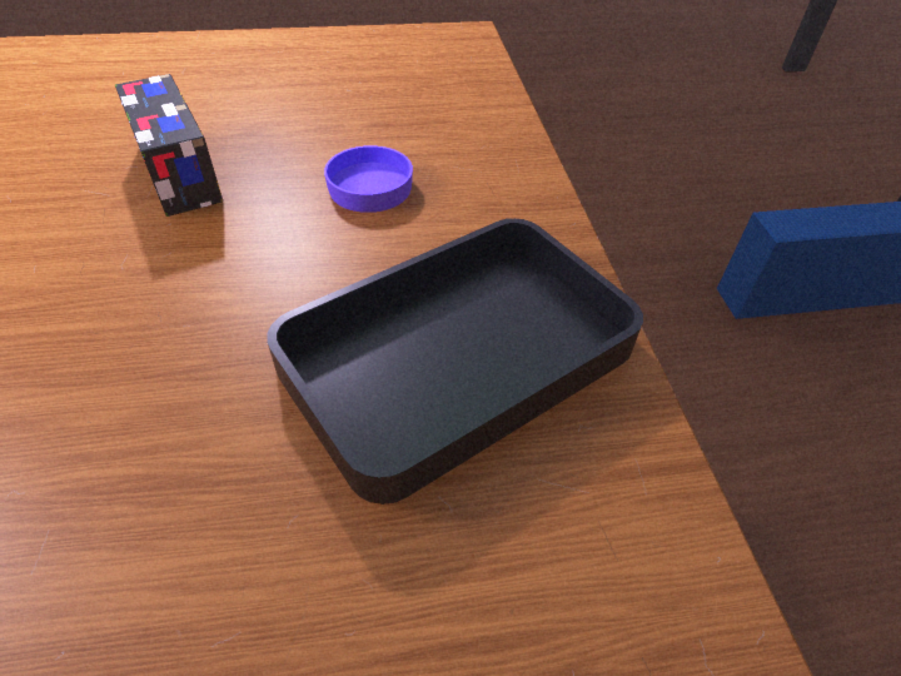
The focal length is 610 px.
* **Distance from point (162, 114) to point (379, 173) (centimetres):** 17.0
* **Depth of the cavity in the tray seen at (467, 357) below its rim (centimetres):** 2.3
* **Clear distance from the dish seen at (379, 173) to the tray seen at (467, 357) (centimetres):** 8.6
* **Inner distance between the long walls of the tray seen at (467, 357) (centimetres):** 12.1
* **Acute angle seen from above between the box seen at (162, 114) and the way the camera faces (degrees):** 30
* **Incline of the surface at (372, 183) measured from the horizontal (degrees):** 0
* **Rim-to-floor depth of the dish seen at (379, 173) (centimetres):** 1.4
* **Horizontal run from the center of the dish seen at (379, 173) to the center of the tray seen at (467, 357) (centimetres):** 19.2
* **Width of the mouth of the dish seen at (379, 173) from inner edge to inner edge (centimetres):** 6.7
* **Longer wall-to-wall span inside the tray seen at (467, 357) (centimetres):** 19.3
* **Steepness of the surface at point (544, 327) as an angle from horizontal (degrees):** 0
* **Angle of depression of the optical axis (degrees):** 48
